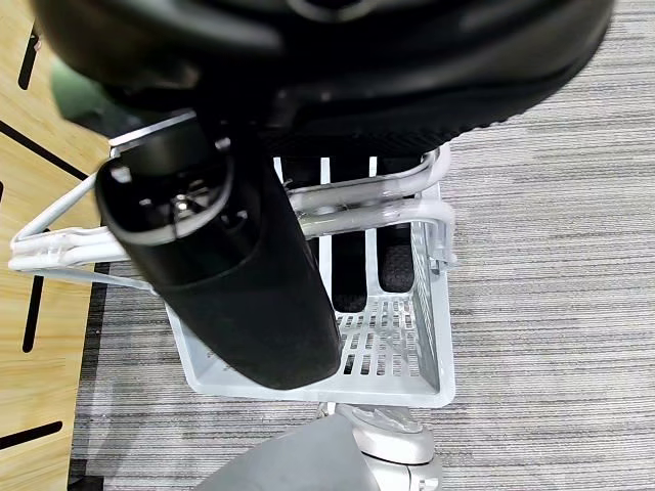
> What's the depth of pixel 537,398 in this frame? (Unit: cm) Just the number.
55.3
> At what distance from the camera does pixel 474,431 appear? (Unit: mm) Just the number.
551
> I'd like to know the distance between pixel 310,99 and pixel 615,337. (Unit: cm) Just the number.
76.5
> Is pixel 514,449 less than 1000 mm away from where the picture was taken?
Yes.
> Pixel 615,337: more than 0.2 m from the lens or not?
Yes.
